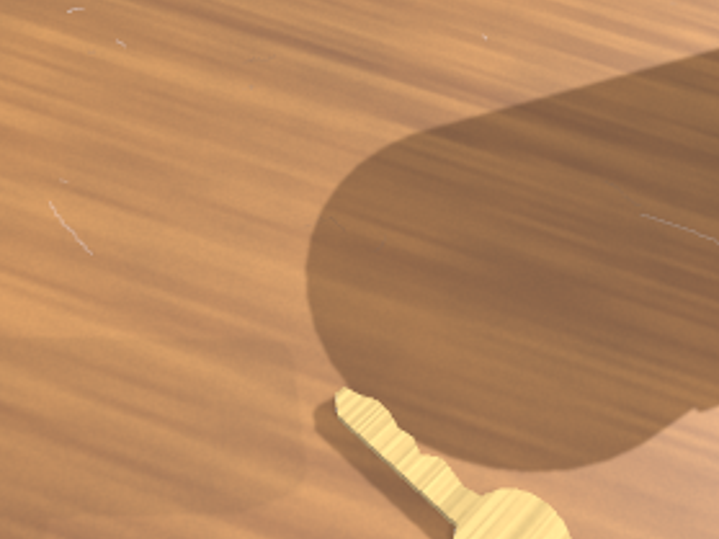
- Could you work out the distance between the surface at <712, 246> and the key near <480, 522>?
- 0.08 meters or so.
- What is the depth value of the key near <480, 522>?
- Depth: 0.14 meters.
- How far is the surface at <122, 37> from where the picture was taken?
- The depth is 0.20 meters.
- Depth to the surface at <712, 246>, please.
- Somewhere near 0.17 meters.
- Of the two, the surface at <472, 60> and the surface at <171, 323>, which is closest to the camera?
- That would be the surface at <171, 323>.
